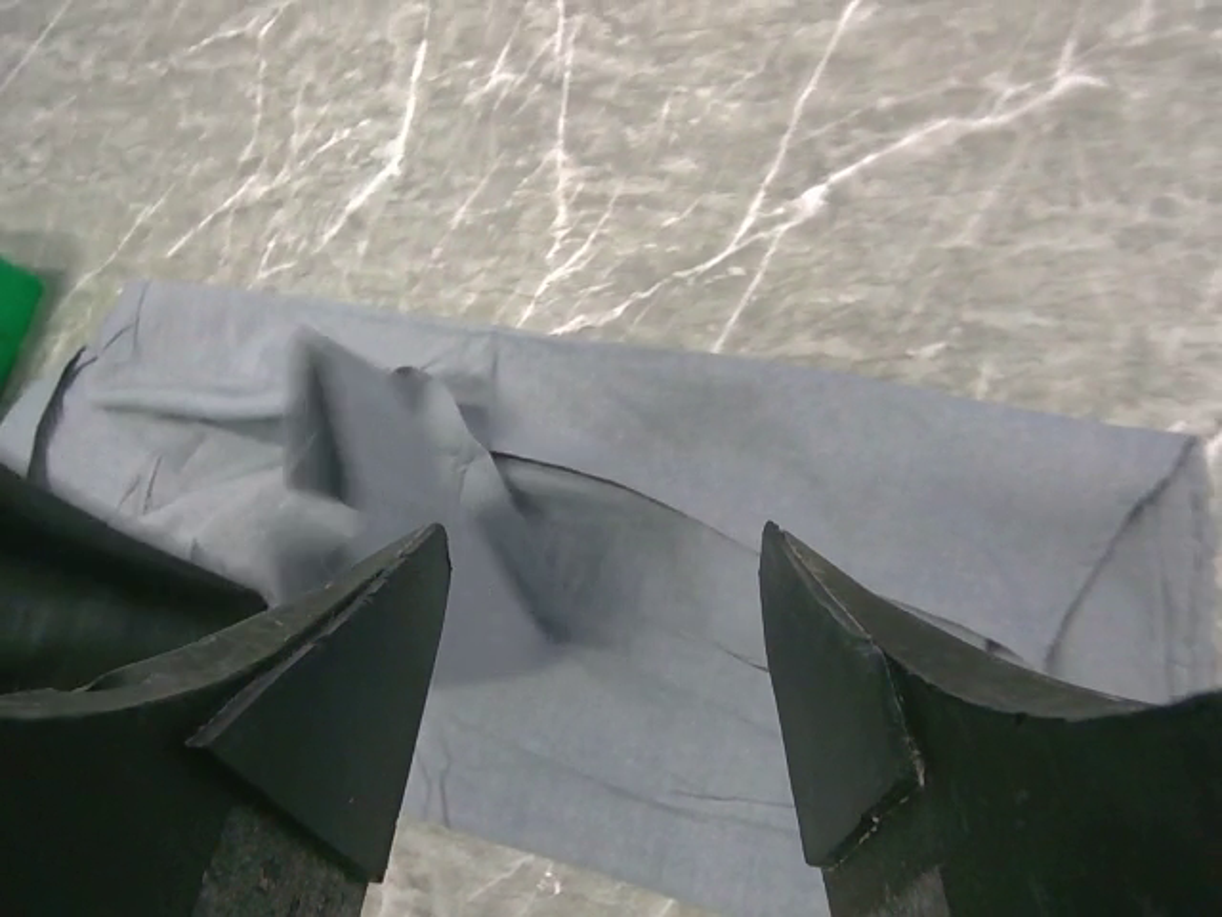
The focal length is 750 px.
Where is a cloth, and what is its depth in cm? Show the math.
Position in the image: (434, 421)
Opposite edges: (565, 860), (635, 347)
Span in pixels = sqrt((635 - 565)^2 + (860 - 347)^2) = 518 px
True span: about 24.9 cm
Depth = focal length * true span / span in pixels = 750 * 24.9 / 518 = 36.1 cm
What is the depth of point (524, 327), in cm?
42.2
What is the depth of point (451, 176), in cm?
46.2
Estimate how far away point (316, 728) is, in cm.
8.8
